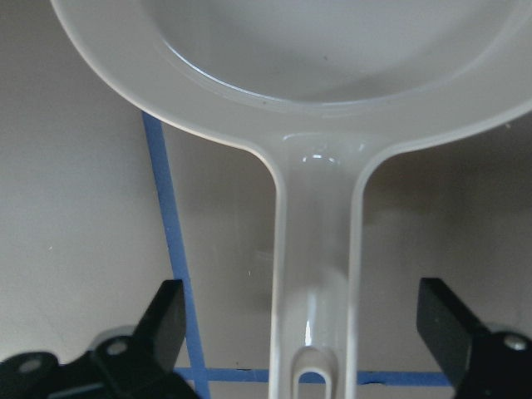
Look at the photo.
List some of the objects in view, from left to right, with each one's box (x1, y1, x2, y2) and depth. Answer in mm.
1. white plastic pan: [52, 0, 532, 399], 190 mm
2. blue tape: [142, 112, 210, 399], 208 mm
3. blue tape: [175, 368, 451, 387], 233 mm

